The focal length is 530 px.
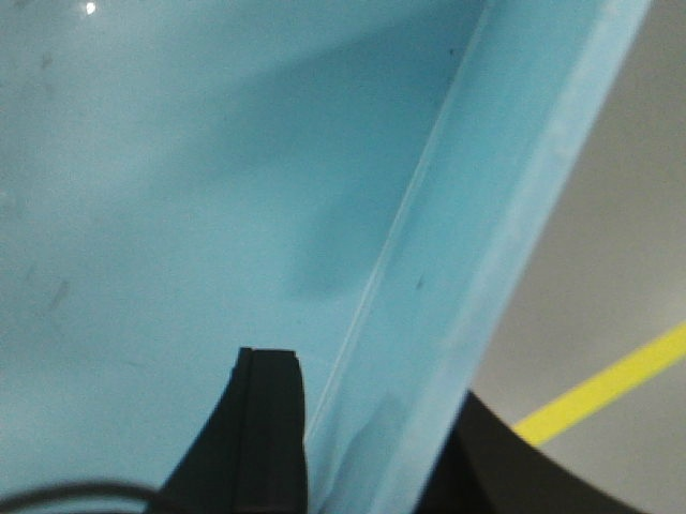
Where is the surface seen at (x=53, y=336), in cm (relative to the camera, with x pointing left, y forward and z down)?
(10.1, 18.8, 3.4)

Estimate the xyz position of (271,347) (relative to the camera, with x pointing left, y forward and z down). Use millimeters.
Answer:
(25, 191, 39)

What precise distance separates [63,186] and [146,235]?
3.1 cm

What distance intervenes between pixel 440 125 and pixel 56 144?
0.417 feet

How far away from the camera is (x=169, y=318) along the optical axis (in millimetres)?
193

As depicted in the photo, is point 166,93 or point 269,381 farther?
point 166,93

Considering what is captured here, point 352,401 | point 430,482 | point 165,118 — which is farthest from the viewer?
point 165,118

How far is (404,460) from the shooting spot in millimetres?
77

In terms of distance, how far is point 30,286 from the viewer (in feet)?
0.60

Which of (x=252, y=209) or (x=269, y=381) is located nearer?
(x=269, y=381)

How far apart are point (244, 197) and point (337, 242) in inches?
1.45

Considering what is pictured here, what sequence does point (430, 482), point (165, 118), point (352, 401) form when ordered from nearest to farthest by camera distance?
point (430, 482) → point (352, 401) → point (165, 118)

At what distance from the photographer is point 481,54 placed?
154 millimetres

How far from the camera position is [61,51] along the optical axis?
0.16m

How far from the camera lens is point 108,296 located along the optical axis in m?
0.19

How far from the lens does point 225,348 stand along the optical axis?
0.647 feet

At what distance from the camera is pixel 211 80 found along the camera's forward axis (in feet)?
0.59

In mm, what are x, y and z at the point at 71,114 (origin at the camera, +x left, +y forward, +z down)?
(88, 174, -41)

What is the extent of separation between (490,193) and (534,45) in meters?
0.03

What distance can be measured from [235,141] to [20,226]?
3.00 inches

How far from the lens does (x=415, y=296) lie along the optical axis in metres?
0.13

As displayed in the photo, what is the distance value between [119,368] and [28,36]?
0.372ft

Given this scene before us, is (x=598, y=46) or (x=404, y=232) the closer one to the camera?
(x=598, y=46)
